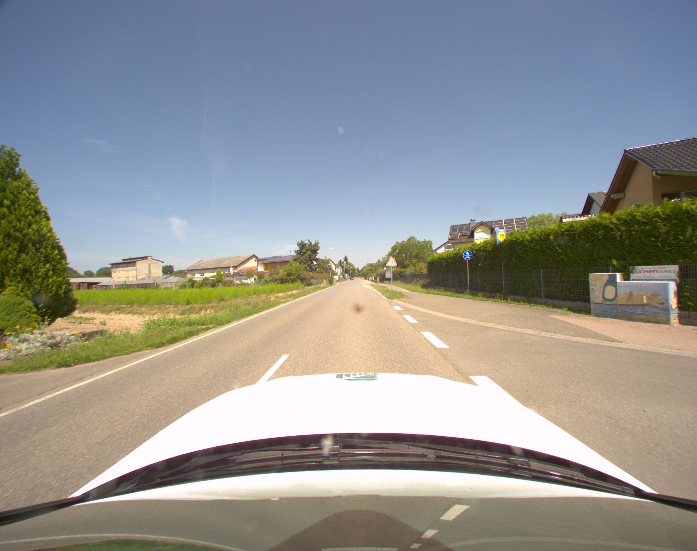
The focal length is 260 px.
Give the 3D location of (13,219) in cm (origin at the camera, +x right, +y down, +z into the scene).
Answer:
(-972, -155, 746)

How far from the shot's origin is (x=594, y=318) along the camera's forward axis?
8.16m

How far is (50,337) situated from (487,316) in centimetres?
1214

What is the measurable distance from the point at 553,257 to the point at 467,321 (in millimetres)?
5175

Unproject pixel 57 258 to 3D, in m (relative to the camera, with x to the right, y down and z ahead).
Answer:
(-9.29, -0.48, 8.17)

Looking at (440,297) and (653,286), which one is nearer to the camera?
(653,286)

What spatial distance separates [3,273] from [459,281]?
21.3 metres

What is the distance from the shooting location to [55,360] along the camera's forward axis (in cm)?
526

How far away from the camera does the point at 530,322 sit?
783 cm

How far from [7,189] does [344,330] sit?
10721 mm

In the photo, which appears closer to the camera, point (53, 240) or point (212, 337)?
point (212, 337)

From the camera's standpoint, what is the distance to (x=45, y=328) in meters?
6.60

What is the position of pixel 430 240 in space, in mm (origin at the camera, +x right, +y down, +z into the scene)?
(17171, -7345, 58143)

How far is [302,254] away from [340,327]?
50.6 metres

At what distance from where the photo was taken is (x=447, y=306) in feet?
39.8

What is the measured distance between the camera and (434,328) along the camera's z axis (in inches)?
293

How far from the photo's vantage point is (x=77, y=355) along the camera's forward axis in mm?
5393

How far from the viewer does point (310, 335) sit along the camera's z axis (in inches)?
268

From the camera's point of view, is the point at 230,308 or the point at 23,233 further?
the point at 230,308

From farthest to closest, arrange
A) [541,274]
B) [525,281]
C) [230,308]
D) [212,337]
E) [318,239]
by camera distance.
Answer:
1. [318,239]
2. [230,308]
3. [525,281]
4. [541,274]
5. [212,337]

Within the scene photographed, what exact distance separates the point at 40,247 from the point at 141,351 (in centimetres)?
557

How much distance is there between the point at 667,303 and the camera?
708 cm

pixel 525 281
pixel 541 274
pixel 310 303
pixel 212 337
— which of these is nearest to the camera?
pixel 212 337
